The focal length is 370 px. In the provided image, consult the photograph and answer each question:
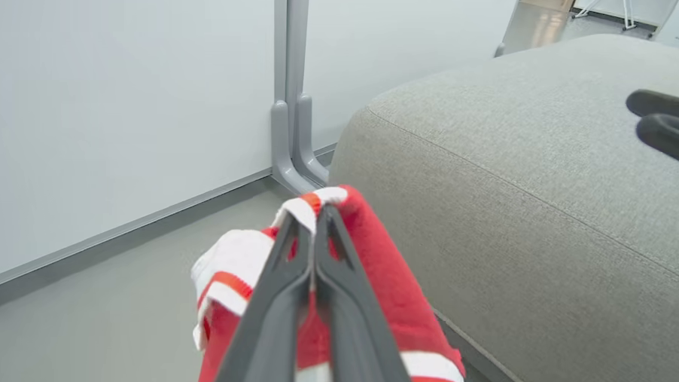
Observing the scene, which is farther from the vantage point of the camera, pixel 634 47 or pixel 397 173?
pixel 634 47

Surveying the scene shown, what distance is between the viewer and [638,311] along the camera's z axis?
0.350 m

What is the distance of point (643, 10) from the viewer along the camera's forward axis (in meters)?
2.993

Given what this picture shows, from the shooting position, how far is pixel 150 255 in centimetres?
64.7

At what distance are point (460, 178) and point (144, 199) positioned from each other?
0.516m

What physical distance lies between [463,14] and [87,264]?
110.2 centimetres

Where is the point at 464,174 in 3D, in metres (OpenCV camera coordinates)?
(0.145, -0.019, 0.449)

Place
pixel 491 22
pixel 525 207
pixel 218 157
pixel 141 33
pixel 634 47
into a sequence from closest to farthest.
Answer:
pixel 525 207
pixel 141 33
pixel 218 157
pixel 634 47
pixel 491 22

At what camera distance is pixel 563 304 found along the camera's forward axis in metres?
0.389

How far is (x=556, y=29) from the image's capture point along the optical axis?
9.658 feet

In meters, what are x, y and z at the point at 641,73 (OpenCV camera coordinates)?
(0.539, -0.210, 0.696)

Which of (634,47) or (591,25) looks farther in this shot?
(591,25)

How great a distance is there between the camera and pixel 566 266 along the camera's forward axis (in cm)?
38.5

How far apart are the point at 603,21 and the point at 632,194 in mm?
3697

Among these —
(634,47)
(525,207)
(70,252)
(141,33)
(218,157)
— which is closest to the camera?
(525,207)

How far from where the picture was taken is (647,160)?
1.408ft

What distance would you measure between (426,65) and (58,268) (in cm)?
99.3

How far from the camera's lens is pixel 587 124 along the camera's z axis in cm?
48.8

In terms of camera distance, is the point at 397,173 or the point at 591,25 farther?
the point at 591,25

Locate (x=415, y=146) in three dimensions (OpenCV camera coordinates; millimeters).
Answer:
(96, -57, 488)

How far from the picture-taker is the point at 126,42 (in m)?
0.485

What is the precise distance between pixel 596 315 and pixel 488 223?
13.0 centimetres

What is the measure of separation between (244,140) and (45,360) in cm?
48.2
